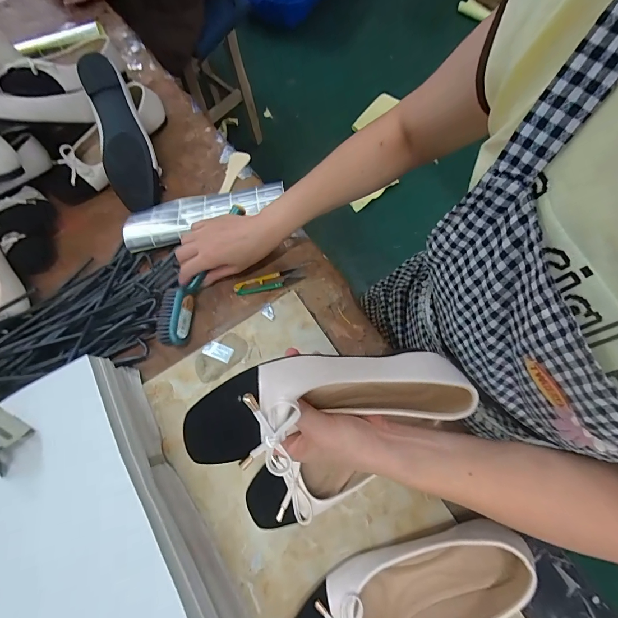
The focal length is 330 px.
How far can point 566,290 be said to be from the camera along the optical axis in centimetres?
22.1

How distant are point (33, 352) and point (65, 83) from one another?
0.42 m

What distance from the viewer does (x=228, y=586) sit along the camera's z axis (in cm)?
36.1

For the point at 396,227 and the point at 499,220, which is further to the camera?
the point at 396,227

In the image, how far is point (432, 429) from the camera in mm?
313

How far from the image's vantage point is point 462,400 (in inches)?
12.06

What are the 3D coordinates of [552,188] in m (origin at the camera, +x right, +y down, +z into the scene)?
(0.155, -0.077, 0.213)

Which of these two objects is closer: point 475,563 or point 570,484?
point 570,484

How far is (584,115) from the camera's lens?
0.19 metres

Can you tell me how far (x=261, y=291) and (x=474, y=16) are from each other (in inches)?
91.90

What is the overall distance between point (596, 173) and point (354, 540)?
15.54 inches

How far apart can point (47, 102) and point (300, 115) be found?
4.739 feet

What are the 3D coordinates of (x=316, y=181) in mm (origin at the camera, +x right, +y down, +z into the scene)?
(10, -164, 431)

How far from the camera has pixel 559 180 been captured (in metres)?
0.21

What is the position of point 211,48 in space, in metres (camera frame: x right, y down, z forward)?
(-0.294, -0.783, 1.006)

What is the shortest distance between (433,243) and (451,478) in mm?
204

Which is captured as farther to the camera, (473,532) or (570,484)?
(473,532)

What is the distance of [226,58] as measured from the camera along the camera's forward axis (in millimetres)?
1080

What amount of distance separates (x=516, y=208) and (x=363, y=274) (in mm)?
1134

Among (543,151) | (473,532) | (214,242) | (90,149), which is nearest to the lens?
(543,151)

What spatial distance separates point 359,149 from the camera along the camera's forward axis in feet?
1.34

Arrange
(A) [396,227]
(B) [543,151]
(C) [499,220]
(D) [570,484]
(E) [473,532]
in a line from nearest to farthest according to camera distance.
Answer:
(B) [543,151], (C) [499,220], (D) [570,484], (E) [473,532], (A) [396,227]

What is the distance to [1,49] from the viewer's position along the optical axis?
0.53m
